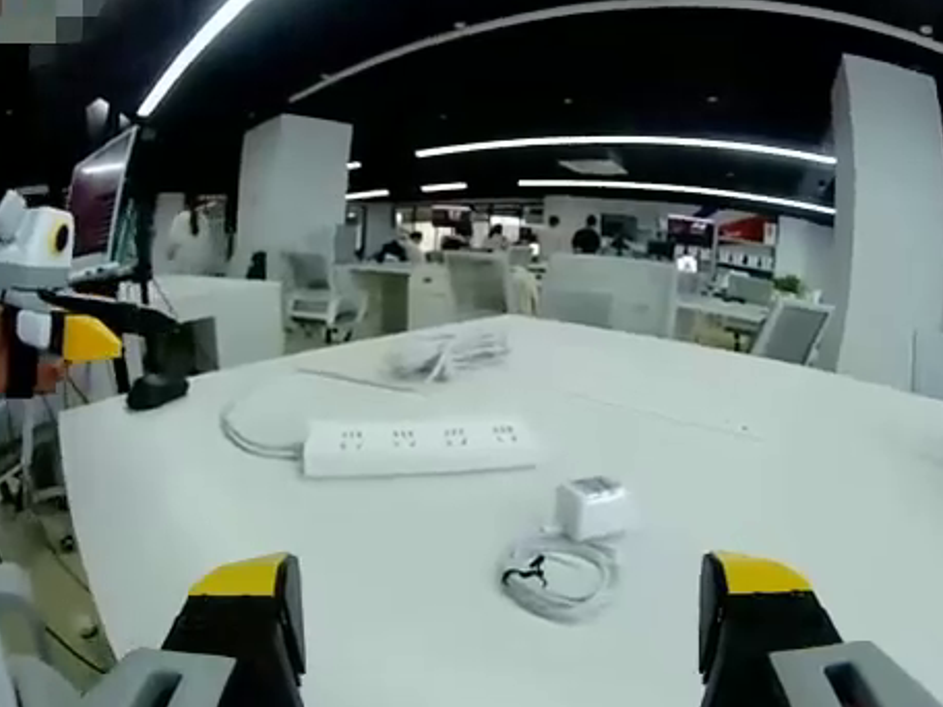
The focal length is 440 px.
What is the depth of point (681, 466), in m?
0.407
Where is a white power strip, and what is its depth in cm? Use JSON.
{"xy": [468, 443], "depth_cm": 38.1}
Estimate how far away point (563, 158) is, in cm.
479.2
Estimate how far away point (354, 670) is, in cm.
16.9
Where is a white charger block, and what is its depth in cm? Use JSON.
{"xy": [596, 501], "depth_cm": 27.7}
